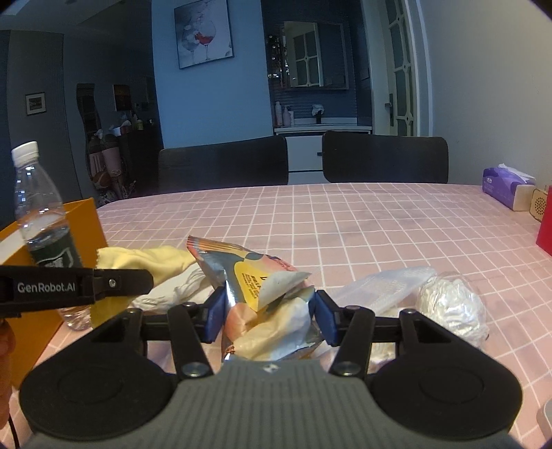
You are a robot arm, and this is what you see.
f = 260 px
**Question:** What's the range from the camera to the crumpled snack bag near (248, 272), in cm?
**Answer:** around 14.6 cm

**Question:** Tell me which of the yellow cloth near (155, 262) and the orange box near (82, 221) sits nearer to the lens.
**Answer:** the yellow cloth

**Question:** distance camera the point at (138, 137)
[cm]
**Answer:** around 265.9 cm

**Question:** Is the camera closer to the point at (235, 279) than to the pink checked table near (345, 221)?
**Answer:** yes

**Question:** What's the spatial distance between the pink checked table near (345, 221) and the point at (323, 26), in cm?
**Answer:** around 229.0 cm

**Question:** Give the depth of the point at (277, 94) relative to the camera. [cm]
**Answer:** around 207.9 cm

